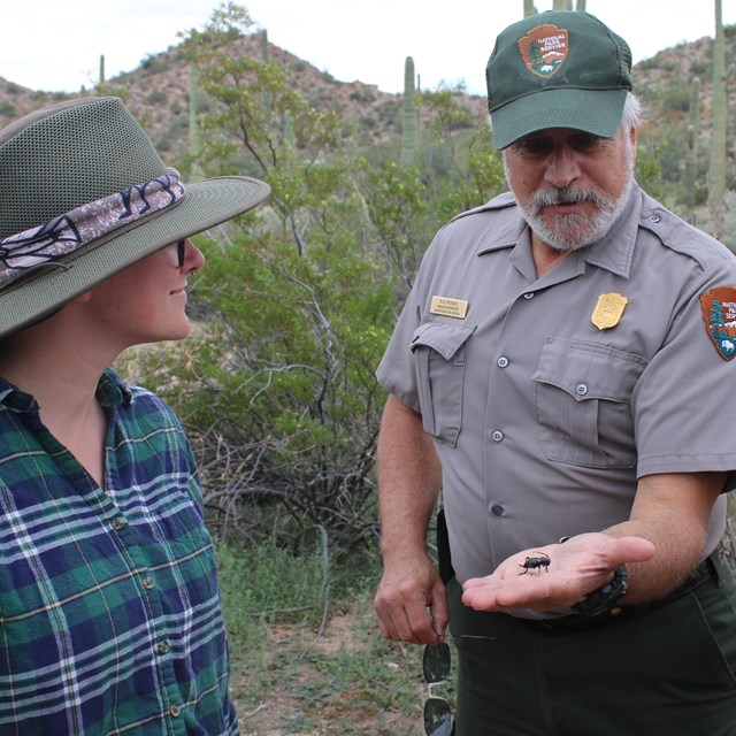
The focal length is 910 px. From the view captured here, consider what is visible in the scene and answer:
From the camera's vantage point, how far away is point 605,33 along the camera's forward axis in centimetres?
220

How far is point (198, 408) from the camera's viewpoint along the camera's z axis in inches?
210

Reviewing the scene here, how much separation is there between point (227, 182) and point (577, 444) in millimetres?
998

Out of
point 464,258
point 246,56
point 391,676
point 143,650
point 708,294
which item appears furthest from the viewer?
point 246,56

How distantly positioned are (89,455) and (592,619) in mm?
1184

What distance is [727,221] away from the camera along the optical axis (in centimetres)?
1365

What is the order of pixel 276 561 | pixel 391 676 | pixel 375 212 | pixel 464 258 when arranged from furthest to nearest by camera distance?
pixel 375 212
pixel 276 561
pixel 391 676
pixel 464 258

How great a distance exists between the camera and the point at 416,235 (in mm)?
6660

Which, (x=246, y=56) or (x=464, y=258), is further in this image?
(x=246, y=56)

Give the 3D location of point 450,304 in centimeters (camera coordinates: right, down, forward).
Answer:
(22, -17, 240)

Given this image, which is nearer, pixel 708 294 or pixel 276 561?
pixel 708 294

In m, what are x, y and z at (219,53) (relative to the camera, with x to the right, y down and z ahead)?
(-1.25, -2.64, 7.64)

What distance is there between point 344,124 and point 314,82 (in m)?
38.0

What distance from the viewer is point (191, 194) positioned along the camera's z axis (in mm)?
1899

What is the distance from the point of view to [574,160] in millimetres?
2191

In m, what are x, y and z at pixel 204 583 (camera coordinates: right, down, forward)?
(-0.33, 0.43, 1.82)

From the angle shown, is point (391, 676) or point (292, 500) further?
point (292, 500)

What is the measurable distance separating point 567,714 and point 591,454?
626mm

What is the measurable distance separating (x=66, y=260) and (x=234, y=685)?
9.21 ft

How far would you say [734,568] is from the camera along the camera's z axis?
12.5ft

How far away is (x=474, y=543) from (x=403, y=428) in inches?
17.1

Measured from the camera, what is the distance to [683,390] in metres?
1.91

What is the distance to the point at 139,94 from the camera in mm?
39781
